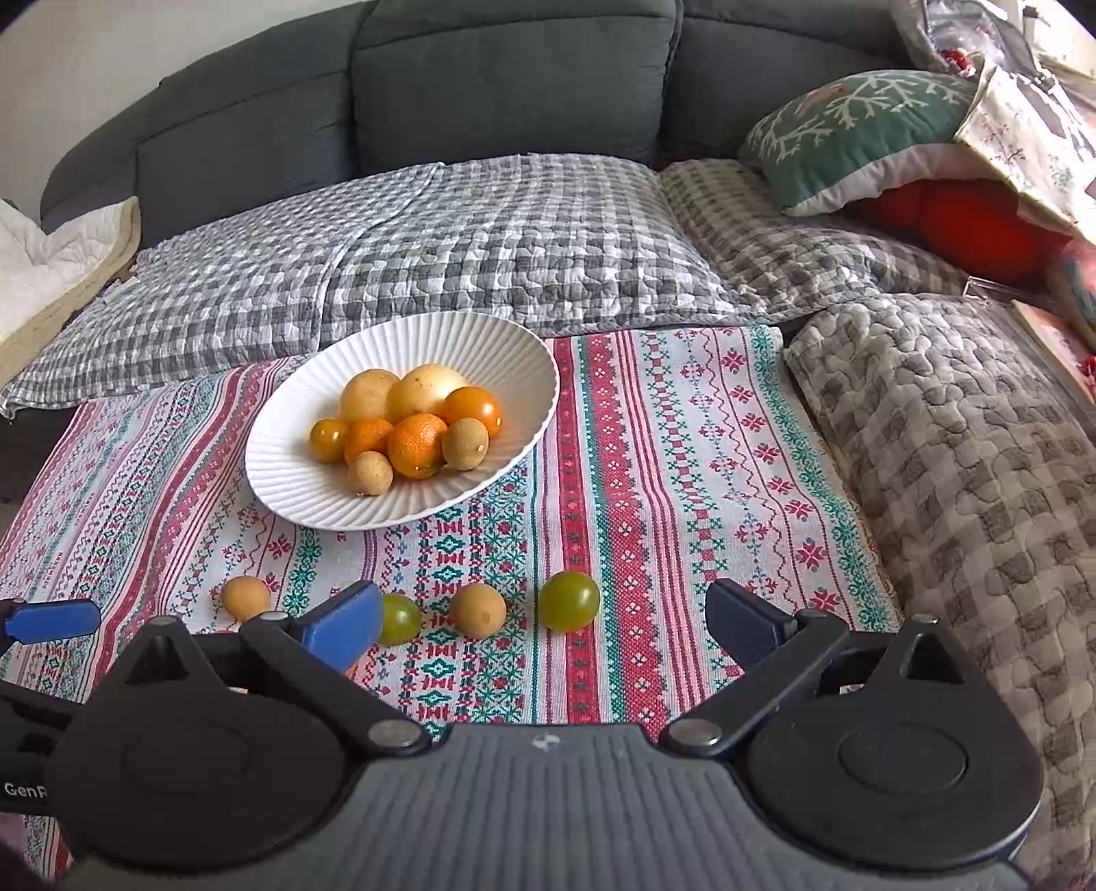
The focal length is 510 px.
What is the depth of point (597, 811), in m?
0.044
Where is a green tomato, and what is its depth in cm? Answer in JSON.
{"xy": [569, 600], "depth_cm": 22.7}
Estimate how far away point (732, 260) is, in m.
0.443
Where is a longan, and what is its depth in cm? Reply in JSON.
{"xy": [478, 608], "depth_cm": 23.1}
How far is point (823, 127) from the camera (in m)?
0.365
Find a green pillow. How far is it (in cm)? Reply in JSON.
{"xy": [864, 138], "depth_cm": 33.3}
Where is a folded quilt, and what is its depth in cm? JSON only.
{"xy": [960, 425], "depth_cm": 22.2}
